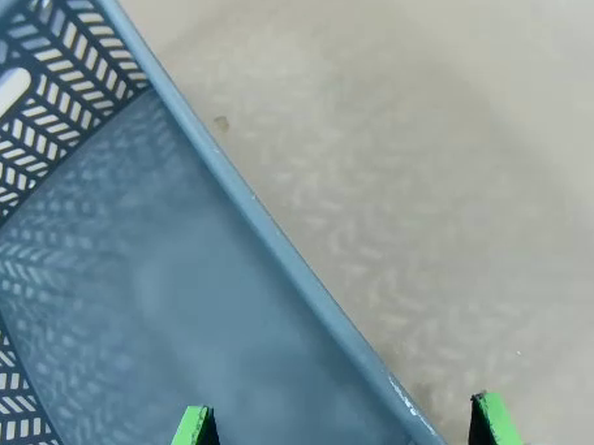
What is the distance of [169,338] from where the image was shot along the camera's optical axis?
0.266 m

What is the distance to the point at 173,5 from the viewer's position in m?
0.329

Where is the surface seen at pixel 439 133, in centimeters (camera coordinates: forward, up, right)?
(26.1, 5.2, 8.2)

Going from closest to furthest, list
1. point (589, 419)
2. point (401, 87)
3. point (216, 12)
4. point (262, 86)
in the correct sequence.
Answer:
point (589, 419) < point (401, 87) < point (262, 86) < point (216, 12)

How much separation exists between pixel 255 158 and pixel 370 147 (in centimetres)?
6.9

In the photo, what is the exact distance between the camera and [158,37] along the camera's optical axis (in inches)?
12.81

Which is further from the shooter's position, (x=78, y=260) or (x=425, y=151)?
(x=78, y=260)

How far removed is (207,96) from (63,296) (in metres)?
0.164

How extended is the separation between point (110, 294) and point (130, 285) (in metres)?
0.017

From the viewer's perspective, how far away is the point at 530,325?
22.7cm

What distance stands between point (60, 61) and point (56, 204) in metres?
0.105

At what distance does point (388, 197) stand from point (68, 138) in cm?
22.0

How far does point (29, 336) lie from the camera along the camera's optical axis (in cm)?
28.9

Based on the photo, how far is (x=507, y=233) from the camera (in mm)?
240

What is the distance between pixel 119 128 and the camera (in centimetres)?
30.8

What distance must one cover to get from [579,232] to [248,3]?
0.868 ft

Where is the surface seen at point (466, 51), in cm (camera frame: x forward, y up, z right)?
(26.8, 10.7, 10.5)

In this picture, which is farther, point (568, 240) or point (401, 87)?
point (401, 87)

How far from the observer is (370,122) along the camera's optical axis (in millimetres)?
272

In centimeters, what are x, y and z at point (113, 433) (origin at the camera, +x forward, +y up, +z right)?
(26.1, -13.1, -11.6)

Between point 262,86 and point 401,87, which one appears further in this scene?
point 262,86

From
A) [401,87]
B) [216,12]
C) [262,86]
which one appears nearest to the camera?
[401,87]

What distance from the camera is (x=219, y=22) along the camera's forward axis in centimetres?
31.5
